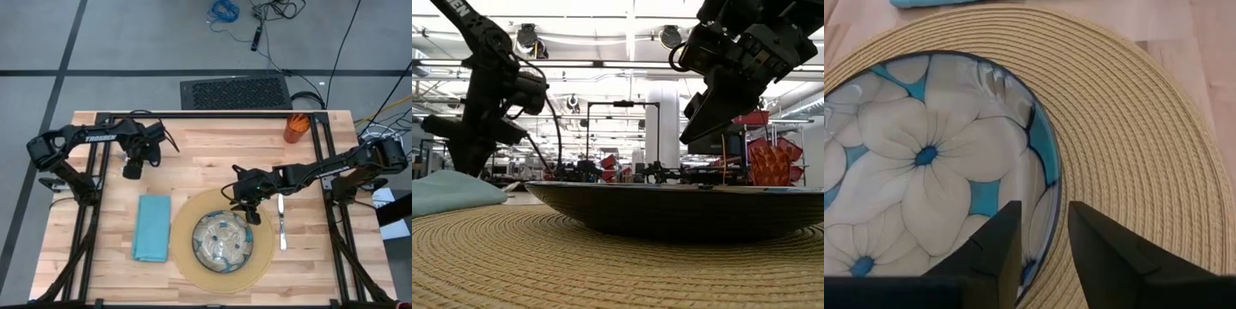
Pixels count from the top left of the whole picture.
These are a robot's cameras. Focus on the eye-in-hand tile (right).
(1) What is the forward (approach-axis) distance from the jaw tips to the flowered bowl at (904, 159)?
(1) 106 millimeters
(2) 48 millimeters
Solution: 1
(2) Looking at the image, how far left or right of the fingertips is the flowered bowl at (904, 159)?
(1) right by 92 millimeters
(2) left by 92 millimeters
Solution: 2
